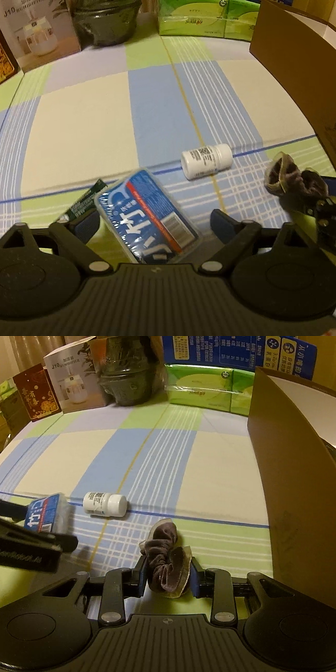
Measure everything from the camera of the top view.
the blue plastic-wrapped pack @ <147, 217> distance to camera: 0.142 m.
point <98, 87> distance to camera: 0.247 m.
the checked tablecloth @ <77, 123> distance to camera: 0.219 m.
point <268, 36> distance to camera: 0.234 m.
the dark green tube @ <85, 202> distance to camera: 0.171 m.
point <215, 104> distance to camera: 0.235 m.
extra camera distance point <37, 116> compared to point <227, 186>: 0.038 m.
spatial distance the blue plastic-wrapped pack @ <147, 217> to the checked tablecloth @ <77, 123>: 0.155 m.
